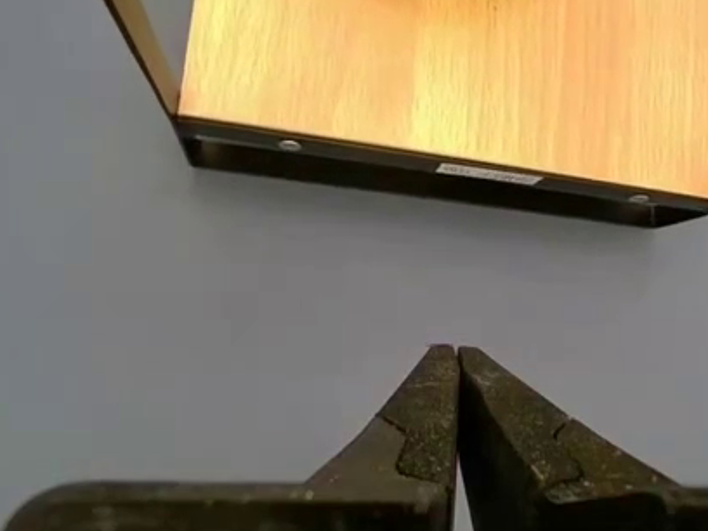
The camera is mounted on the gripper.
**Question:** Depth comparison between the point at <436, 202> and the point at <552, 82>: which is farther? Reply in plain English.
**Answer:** Measured from the camera, the farther of the point at <436, 202> and the point at <552, 82> is the point at <436, 202>.

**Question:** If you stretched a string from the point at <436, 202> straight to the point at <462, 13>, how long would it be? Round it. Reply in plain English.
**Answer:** The distance separating the point at <436, 202> and the point at <462, 13> is roughly 8 cm.

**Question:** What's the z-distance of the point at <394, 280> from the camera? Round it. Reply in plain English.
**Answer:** The point at <394, 280> is at a depth of 24 cm.

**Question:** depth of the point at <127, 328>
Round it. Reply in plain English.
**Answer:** The image puts the point at <127, 328> at a depth of 22 cm.

